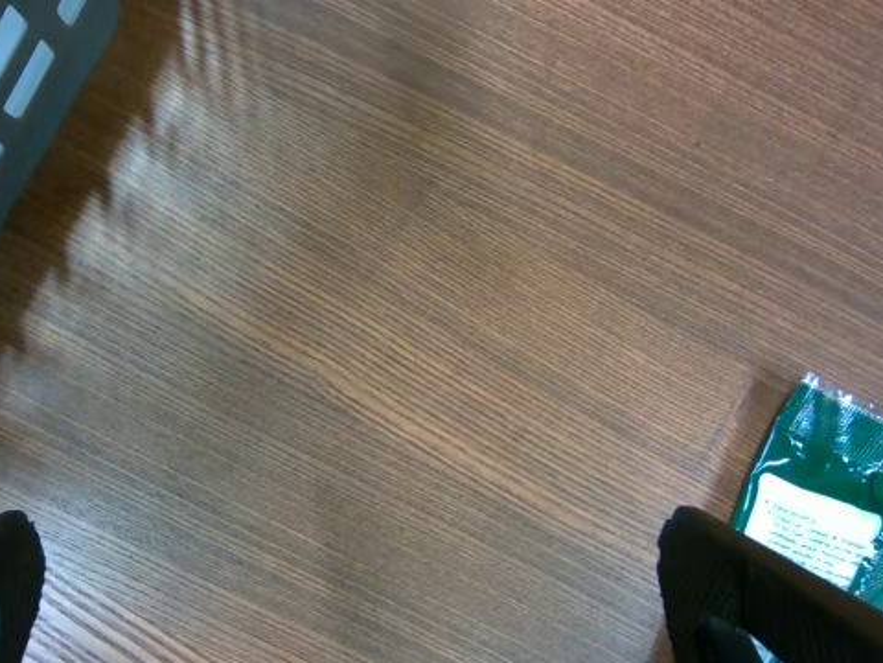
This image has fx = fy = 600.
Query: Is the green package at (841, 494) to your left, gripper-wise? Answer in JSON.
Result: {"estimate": false}
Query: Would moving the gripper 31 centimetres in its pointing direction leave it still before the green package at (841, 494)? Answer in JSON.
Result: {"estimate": false}
